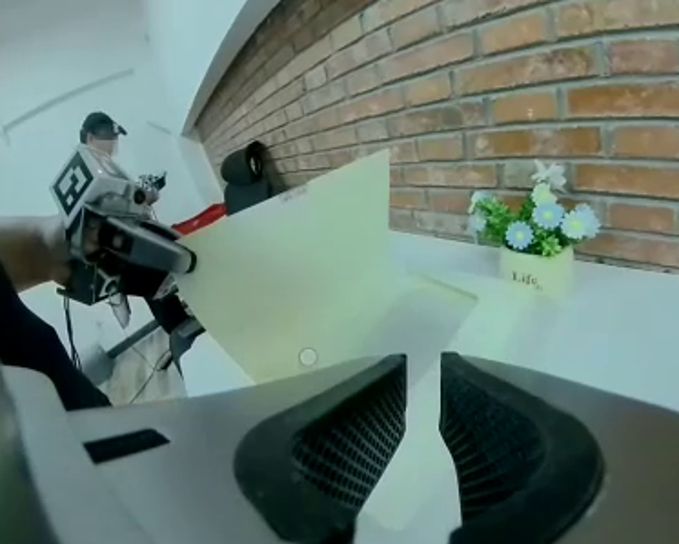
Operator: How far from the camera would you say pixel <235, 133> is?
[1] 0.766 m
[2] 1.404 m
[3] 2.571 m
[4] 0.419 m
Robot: 2
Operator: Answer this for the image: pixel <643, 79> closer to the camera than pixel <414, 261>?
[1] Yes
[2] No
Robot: 1
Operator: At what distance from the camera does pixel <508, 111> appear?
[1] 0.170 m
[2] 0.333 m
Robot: 2
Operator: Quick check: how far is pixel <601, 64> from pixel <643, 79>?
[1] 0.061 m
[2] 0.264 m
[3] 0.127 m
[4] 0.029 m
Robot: 1
